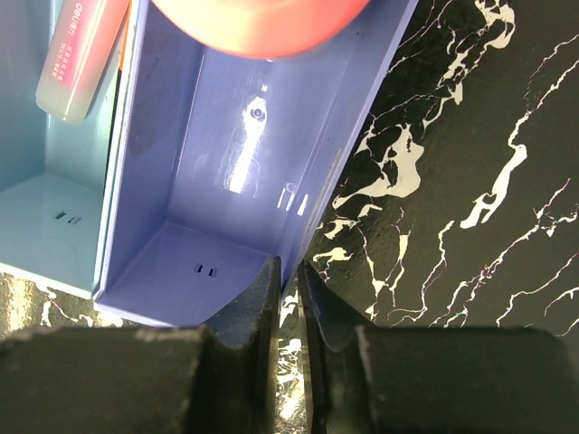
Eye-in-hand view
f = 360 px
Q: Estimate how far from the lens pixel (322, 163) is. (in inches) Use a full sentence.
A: Pixel (322, 163) is at a depth of 6.6 inches.
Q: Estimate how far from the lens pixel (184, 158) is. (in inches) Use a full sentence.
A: Pixel (184, 158) is at a depth of 7.5 inches.
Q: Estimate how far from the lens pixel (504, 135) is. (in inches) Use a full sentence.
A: Pixel (504, 135) is at a depth of 7.0 inches.
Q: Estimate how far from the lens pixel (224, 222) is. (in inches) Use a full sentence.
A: Pixel (224, 222) is at a depth of 8.1 inches.
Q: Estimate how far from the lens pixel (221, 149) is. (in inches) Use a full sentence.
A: Pixel (221, 149) is at a depth of 7.5 inches.
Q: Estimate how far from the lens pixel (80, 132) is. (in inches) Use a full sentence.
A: Pixel (80, 132) is at a depth of 7.5 inches.
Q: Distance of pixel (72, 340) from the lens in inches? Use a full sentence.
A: The z-distance from the camera to pixel (72, 340) is 1.3 inches.
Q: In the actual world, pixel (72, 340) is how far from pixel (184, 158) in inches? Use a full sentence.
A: The 3D distance between pixel (72, 340) and pixel (184, 158) comes to 6.7 inches.
